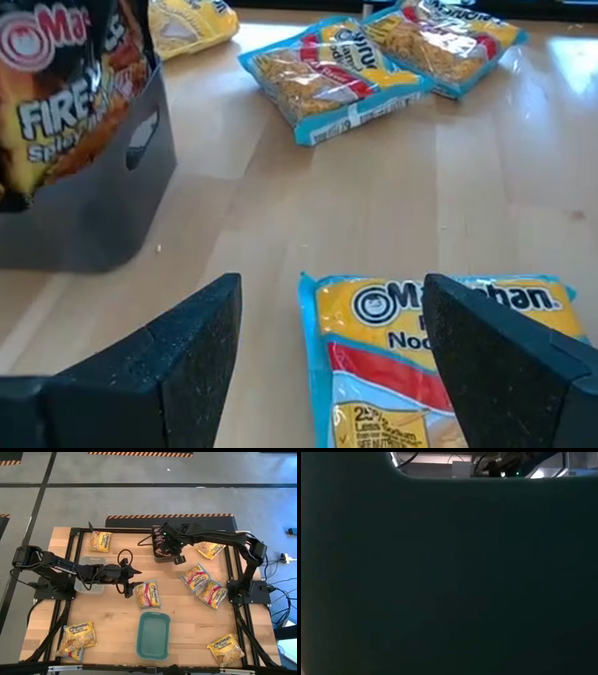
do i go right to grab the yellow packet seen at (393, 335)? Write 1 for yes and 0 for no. 1
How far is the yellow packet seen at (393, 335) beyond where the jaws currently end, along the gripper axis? Looking down the gripper's axis, the fingertips are behind the yellow packet seen at (393, 335) by 7.4 centimetres.
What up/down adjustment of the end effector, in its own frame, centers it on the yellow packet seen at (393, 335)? Aligning the fingers with the yellow packet seen at (393, 335), as seen in the wrist camera, takes a vertical move of 6.7 centimetres down.
